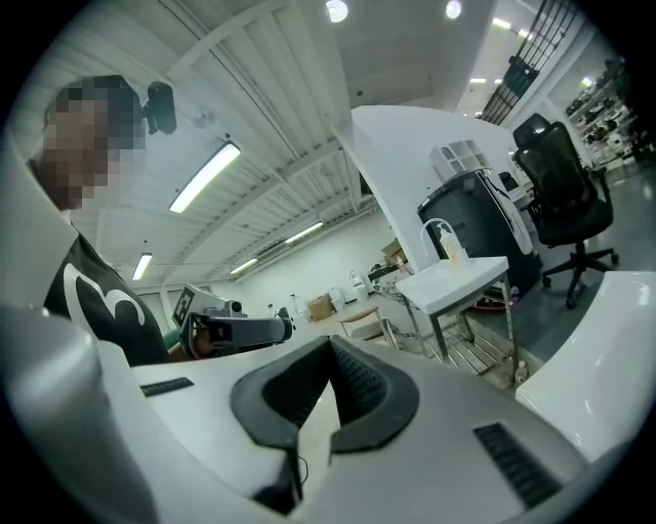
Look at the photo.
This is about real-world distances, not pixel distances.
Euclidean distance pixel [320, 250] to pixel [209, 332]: 16ft.
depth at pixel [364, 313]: 4ft.
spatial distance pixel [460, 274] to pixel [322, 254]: 15ft.
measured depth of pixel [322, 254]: 17ft.
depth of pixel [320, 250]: 17ft.
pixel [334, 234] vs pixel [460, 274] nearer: Pixel [460, 274].
